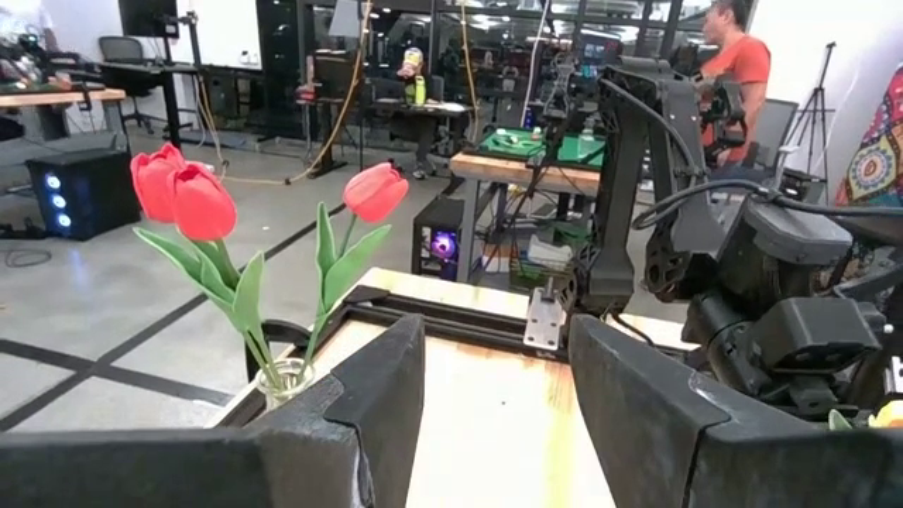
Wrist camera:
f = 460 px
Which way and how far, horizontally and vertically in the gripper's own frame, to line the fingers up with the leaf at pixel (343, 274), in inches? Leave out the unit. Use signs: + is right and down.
[-3.9, 3.1]

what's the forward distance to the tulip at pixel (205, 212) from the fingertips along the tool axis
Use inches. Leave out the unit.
6.3

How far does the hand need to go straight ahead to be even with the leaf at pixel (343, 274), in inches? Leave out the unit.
9.3

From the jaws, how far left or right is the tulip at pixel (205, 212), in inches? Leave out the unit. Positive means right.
-6.1

